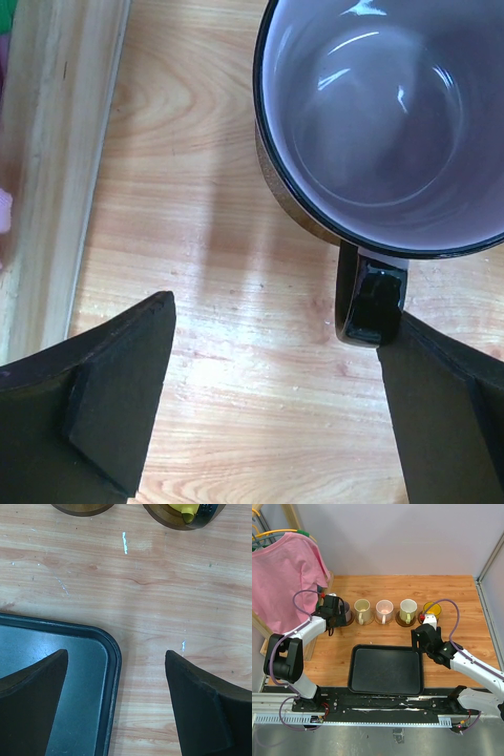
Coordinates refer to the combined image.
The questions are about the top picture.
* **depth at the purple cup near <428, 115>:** 17 centimetres.
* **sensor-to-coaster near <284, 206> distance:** 19 centimetres.
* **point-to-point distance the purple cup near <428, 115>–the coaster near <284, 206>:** 7 centimetres.
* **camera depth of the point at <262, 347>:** 21 centimetres.
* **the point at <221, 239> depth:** 20 centimetres.
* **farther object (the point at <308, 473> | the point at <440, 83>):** The point at <308, 473>.
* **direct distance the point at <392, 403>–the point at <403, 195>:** 10 centimetres.
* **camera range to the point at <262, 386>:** 22 centimetres.
